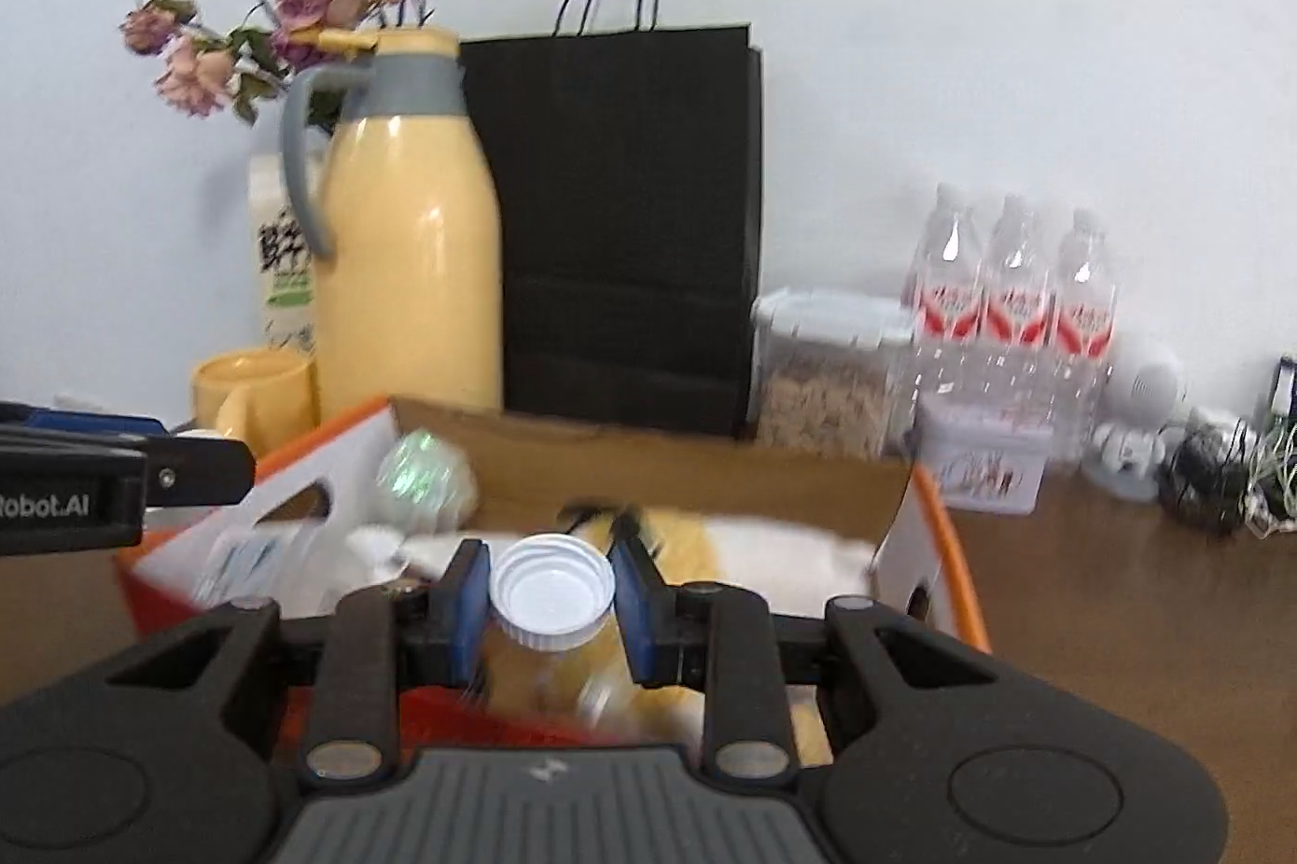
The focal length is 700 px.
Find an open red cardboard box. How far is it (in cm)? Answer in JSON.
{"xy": [939, 564], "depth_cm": 26.1}
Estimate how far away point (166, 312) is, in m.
0.904
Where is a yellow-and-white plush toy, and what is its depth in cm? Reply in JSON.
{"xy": [757, 546], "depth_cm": 24.5}
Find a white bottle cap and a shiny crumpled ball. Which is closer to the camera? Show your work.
White bottle cap: pixel (551, 592), depth ≈ 12.6 cm
Shiny crumpled ball: pixel (416, 471), depth ≈ 37.9 cm
Depths: 12.6 < 37.9
Closer to the camera: white bottle cap
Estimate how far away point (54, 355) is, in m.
1.081
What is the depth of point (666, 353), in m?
0.522
